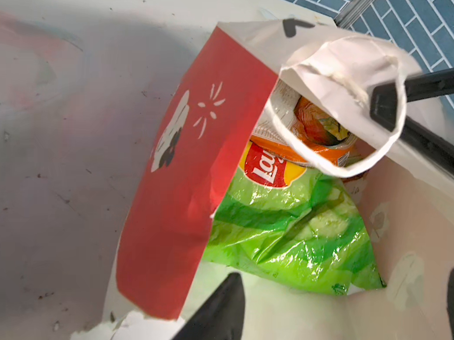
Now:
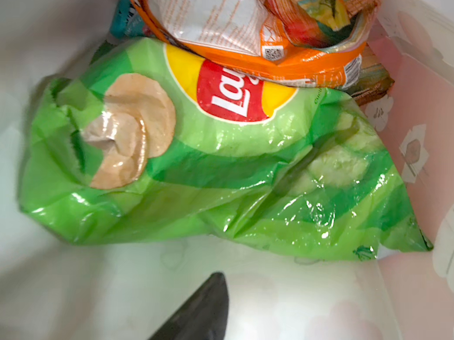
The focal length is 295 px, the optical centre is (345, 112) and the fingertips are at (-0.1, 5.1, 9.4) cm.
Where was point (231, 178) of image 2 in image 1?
[261, 223]
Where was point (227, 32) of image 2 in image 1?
[271, 129]
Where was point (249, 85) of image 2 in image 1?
[277, 163]
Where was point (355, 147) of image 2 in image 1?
[340, 212]
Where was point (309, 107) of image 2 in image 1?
[312, 181]
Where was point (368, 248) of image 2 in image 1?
[342, 286]
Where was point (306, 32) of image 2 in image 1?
[317, 133]
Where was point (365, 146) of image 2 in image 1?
[347, 212]
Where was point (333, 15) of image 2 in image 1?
[338, 131]
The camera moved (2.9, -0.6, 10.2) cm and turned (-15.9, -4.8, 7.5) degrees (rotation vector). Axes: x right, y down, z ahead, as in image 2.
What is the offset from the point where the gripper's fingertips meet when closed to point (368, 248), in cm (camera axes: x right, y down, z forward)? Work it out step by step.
In image 1: (342, 286)
Lens distortion: small, but non-square pixels can throw off triangulation
Depth ≈ 19.7 cm
Right of the camera ≈ 1.6 cm
Down from the camera ≈ 8.4 cm
From the fingertips = (right, down, depth) − fingertips = (1.6, 8.4, 19.7) − (-0.1, 5.1, 9.4) = (1.7, 3.3, 10.3) cm
Is that point where the fingertips would close? no
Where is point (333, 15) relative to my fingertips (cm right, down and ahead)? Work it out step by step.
In image 1: (338, 131)
Lens distortion: small, but non-square pixels can throw off triangulation
Depth ≈ 17.4 cm
Right of the camera ≈ -0.7 cm
Down from the camera ≈ -5.4 cm
From the fingertips = (right, down, depth) − fingertips = (-0.7, -5.4, 17.4) − (-0.1, 5.1, 9.4) = (-0.6, -10.5, 8.0) cm
Is that point where the fingertips would close? no
